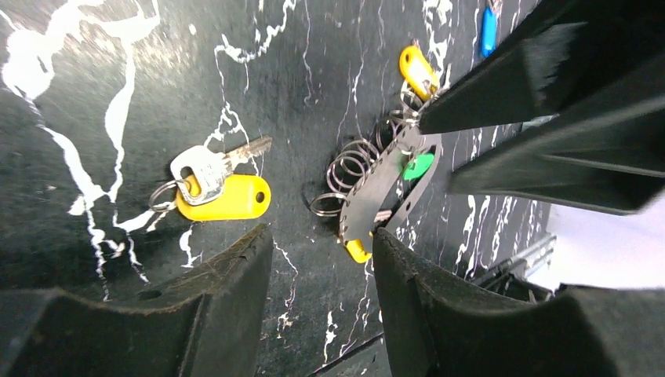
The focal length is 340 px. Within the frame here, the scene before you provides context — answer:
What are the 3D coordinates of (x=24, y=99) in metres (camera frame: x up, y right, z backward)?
(0.030, -0.098, -0.109)

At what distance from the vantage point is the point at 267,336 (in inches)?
8.03

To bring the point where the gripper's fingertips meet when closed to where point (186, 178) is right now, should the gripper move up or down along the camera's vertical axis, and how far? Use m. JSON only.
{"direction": "up", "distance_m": 0.023}

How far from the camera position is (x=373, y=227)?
0.250 metres

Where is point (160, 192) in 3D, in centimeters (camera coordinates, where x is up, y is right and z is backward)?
(0.0, -7.1, -14.4)

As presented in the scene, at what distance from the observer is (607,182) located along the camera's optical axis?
5.70 inches

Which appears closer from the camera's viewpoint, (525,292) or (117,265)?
(117,265)

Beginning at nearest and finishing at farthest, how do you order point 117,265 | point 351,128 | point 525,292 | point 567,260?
1. point 117,265
2. point 351,128
3. point 525,292
4. point 567,260

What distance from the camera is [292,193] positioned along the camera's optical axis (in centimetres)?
19.6

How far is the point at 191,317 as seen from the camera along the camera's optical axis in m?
0.062

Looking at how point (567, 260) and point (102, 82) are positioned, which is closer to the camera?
point (102, 82)

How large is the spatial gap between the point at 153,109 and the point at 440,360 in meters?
0.134

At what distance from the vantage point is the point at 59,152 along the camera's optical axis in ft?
0.388

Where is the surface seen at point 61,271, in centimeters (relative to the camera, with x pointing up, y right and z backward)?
(-3.0, -9.9, -12.5)

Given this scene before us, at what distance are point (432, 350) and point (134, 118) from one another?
0.131 metres

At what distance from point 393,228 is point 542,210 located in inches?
18.89

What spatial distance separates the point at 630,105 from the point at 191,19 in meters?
0.163

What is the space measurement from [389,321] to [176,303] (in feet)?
0.228

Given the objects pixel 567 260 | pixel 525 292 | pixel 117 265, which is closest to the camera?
pixel 117 265

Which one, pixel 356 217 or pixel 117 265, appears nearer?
pixel 117 265

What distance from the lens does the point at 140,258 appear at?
14.4cm

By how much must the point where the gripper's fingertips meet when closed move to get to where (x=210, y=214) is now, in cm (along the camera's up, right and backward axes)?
(0.7, -5.1, -0.8)

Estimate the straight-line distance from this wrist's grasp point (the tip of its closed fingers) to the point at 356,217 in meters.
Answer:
0.075

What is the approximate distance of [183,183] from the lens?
0.482ft

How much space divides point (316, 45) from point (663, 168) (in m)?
0.161

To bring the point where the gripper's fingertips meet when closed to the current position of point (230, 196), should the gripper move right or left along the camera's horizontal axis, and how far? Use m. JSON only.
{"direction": "left", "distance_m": 0.044}

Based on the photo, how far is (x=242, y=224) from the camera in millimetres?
177
